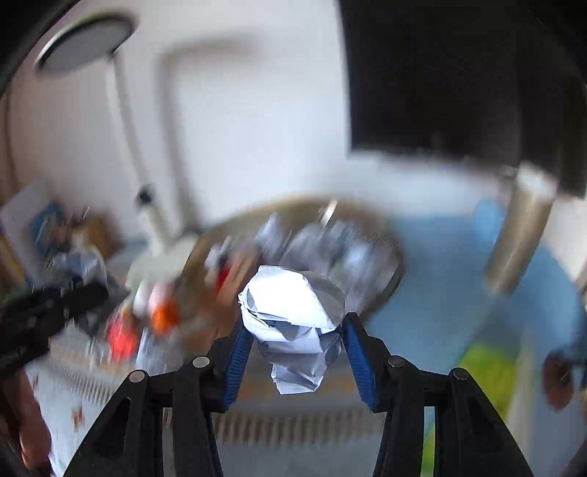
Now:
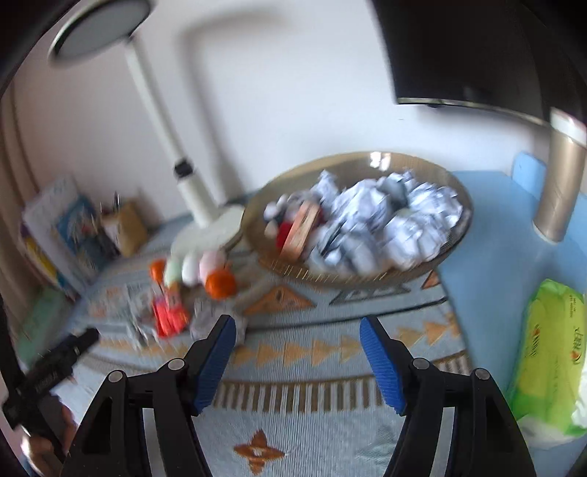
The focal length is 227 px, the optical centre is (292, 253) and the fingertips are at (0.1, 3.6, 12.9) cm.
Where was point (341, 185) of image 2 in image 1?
[288, 228]
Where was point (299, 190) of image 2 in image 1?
[248, 230]
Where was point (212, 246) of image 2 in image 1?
[164, 276]
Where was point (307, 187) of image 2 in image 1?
[256, 228]
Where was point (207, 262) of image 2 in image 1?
[156, 295]
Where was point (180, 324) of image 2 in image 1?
[130, 349]
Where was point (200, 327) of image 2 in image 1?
[146, 355]
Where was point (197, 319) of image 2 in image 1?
[143, 348]
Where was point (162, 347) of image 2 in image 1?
[113, 368]
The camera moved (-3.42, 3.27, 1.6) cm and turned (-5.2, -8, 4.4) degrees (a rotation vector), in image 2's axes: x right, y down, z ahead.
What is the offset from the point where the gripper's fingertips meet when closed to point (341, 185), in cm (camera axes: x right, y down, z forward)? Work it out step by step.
Same point in image 1: (288, 228)
Lens distortion: small
Corrected for the turn = (288, 228) rotated by (5.2, 8, -4.4) degrees = (317, 206)
Parallax in x = 317 - 341 = -24 px
Pixels from centre = 317 - 292 = 25 px
Depth = (focal length * move right - pixels from centre * move ahead) / parallax = (227 * (-3.42) - 25 * 1.6) / (-24) = (-776.34 - 40) / (-24) = -816.34 / (-24) = 34.0 cm
Right of the camera ~ 7.7 cm
Down from the camera ~ -10.7 cm
Offset = (right, down, depth) - fingertips = (7.7, -10.7, 34.0) - (0.1, 3.6, 12.9) = (7.6, -14.3, 21.1) cm
Would closing now pinch that exact spot? no
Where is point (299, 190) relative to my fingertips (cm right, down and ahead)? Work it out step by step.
Same point in image 1: (248, 230)
Lens distortion: small
Corrected for the turn = (248, 230) rotated by (5.2, 8, -4.4) degrees = (277, 212)
Parallax in x = 277 - 299 = -22 px
Pixels from centre = 277 - 292 = -15 px
Depth = (focal length * move right - pixels from centre * move ahead) / parallax = (227 * (-3.42) - (-15) * 1.6) / (-22) = (-776.34 - (-24)) / (-22) = -752.34 / (-22) = 34.2 cm
Right of the camera ~ 1.2 cm
Down from the camera ~ -9.8 cm
Offset = (right, down, depth) - fingertips = (1.2, -9.8, 34.2) - (0.1, 3.6, 12.9) = (1.1, -13.4, 21.3) cm
Would closing now pinch that exact spot? no
